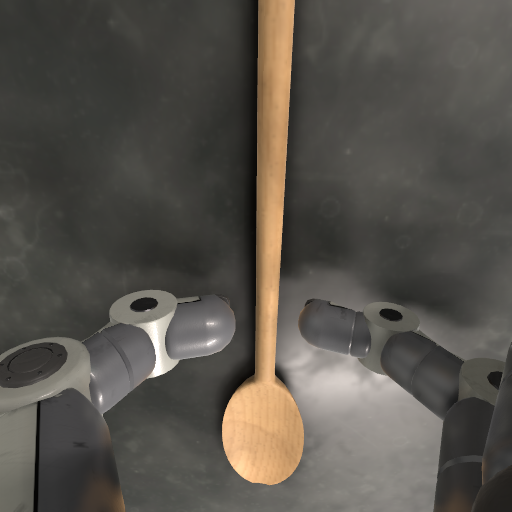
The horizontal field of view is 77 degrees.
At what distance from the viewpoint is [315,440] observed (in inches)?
8.01

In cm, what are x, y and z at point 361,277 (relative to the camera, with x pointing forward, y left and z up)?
(15.8, -5.2, -1.1)

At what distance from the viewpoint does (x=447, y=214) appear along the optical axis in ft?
0.476

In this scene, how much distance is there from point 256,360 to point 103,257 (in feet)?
0.303

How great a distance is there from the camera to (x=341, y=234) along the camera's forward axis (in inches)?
5.89

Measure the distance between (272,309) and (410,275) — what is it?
2.76 inches

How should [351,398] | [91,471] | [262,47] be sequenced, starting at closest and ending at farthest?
[91,471]
[262,47]
[351,398]

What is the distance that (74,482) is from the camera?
0.210 ft

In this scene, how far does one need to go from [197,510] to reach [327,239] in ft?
0.736

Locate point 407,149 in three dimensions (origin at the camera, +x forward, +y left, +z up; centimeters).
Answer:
(13.4, -6.4, 4.5)

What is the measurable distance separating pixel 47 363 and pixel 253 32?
0.131 meters

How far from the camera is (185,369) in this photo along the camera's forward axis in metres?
0.182

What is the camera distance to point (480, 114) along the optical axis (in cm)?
12.9

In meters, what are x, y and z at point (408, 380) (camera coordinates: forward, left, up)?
(0.110, -0.052, -0.043)

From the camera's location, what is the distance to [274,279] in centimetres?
14.6

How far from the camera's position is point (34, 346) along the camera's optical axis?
0.097 m

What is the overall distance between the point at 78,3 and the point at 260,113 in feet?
0.252

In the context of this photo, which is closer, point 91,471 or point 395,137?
point 91,471

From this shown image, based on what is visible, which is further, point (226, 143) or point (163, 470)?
point (163, 470)

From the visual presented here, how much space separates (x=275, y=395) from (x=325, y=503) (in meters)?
0.118

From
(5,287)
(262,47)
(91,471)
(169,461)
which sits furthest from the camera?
(169,461)

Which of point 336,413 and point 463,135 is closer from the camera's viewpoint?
point 463,135

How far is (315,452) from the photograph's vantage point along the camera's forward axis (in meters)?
0.208
